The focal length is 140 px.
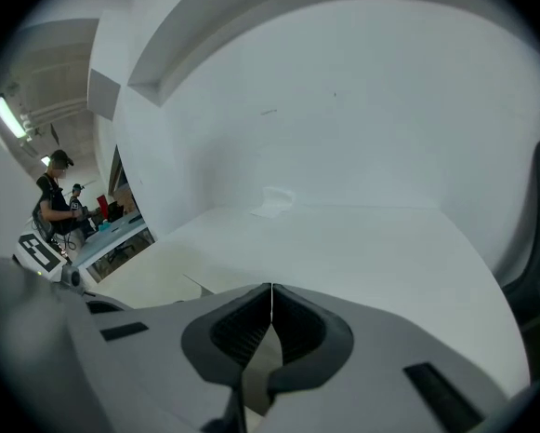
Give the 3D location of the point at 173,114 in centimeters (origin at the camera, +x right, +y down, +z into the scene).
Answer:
(-43.9, -45.4, 47.7)

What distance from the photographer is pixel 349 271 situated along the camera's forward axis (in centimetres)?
18.0

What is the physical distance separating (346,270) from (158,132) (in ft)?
2.91

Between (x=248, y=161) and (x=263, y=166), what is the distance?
0.184ft

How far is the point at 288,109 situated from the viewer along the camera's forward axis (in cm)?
30.0

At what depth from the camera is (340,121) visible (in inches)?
10.28

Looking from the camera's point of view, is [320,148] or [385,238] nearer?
[385,238]

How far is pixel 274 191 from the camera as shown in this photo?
43.3 centimetres

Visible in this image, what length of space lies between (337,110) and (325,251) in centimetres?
30.8

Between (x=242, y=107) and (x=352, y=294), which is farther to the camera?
(x=242, y=107)

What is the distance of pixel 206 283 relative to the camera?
21.8 cm

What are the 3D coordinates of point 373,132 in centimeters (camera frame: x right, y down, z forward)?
(22.7, -18.6, 23.8)

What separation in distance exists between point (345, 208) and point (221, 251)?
324 millimetres

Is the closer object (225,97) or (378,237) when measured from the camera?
(378,237)

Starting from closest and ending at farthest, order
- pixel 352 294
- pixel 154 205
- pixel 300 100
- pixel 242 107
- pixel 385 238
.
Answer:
pixel 352 294 → pixel 385 238 → pixel 300 100 → pixel 242 107 → pixel 154 205

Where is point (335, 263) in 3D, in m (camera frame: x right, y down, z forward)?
(0.100, 0.074, 0.199)

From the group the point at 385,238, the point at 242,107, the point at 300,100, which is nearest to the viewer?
the point at 385,238

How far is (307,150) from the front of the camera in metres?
0.33

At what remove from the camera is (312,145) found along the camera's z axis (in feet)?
1.04

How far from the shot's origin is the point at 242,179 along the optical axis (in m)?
0.47

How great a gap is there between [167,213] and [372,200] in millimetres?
832

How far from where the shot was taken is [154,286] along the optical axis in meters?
0.22

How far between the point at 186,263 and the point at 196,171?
0.44 m
